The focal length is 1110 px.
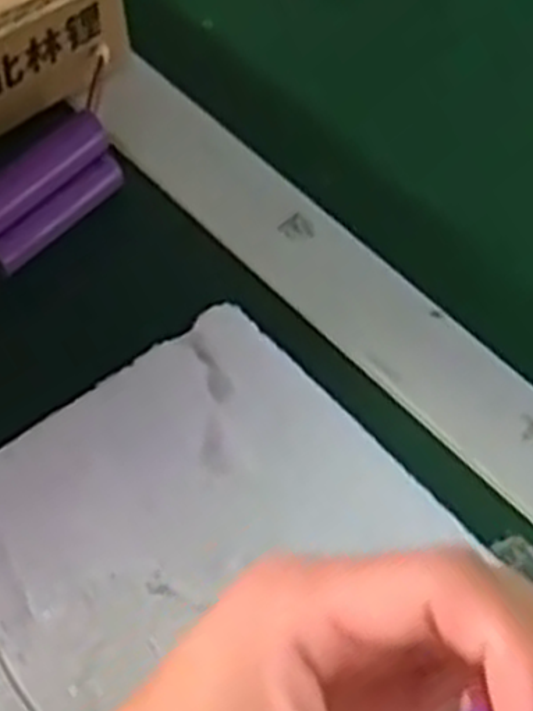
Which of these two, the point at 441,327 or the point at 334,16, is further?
the point at 334,16

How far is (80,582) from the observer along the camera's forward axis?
34.8 centimetres

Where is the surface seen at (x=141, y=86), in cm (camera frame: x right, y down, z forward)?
(-5.5, -11.6, 49.2)

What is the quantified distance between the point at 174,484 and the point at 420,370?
0.352ft

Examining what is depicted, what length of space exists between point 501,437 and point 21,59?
24.1 centimetres

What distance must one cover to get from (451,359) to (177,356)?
102 millimetres

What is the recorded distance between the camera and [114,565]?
35.1 cm

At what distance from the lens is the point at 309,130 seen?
565 mm

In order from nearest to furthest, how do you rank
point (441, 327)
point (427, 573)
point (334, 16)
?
point (427, 573)
point (441, 327)
point (334, 16)

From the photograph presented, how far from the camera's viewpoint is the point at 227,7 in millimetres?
536

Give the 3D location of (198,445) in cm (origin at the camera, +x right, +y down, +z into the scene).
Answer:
(-2.3, 3.1, 37.9)

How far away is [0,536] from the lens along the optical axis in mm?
357

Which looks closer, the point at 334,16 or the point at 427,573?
the point at 427,573

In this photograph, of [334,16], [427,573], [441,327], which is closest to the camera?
[427,573]

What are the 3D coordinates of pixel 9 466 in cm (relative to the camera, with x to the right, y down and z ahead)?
(-8.9, 3.8, 37.6)

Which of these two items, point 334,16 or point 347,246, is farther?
point 334,16

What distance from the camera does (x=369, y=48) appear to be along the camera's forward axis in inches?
22.21

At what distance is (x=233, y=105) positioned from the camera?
21.65 inches

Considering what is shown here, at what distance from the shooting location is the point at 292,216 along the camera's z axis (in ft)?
1.50

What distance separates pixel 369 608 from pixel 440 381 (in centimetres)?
20.5

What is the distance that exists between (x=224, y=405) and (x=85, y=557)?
0.07m

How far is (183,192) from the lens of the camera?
45.3 cm

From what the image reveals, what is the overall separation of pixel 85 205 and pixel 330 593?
0.872 ft
